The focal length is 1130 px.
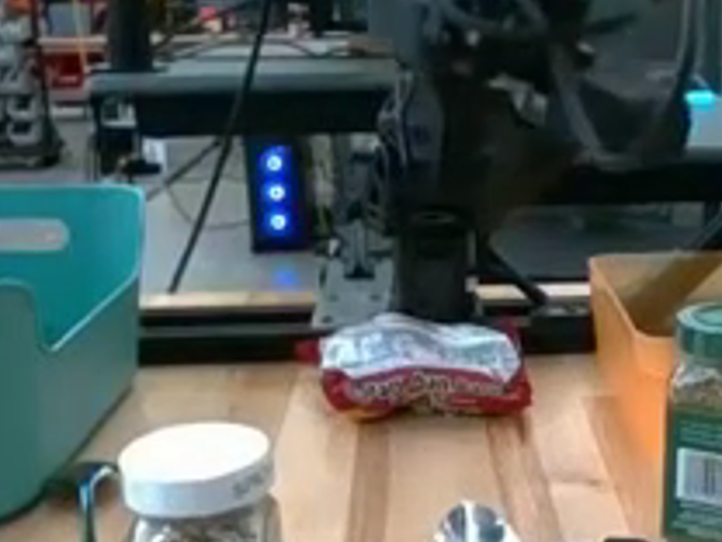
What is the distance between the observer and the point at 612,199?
120.3 centimetres

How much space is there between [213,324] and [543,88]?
0.351 m

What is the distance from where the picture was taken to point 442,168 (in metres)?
0.595

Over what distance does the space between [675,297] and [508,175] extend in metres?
0.218

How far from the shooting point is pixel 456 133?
22.68 inches

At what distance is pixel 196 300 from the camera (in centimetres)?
84.6

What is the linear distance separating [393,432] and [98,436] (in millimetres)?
164

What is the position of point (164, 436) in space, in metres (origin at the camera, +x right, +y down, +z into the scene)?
(-0.060, 0.052, 0.354)

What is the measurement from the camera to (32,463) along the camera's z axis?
1.769 feet

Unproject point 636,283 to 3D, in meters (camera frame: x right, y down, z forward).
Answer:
(0.184, 0.008, 0.737)

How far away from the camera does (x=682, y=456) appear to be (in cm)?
45.5

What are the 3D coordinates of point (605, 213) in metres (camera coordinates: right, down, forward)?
(0.278, -0.063, 1.262)

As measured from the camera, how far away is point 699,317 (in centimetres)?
45.4

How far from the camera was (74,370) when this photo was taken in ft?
1.865

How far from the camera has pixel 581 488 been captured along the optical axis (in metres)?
0.546
